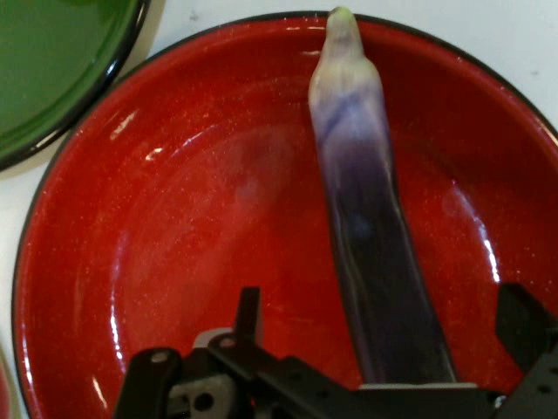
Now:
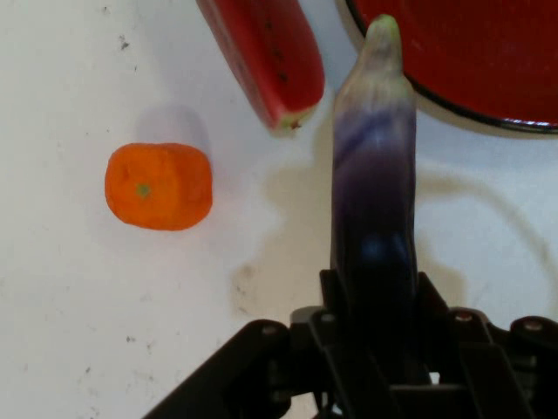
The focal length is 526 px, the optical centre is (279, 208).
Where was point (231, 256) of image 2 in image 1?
out of view
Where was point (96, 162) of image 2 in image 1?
out of view
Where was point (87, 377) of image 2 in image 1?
out of view
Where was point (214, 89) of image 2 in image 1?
out of view
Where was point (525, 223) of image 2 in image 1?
out of view
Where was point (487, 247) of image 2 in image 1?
out of view
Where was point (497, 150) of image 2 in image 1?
out of view
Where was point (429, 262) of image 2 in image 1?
out of view
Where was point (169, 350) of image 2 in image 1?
out of view
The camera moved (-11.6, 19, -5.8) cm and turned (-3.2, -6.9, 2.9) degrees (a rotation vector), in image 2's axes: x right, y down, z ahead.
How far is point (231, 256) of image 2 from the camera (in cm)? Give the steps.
In image 1: out of view, so can't triangulate
Estimated depth ~ 35.7 cm
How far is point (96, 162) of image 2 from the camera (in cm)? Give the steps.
In image 1: out of view, so can't triangulate
Estimated depth ~ 38.0 cm
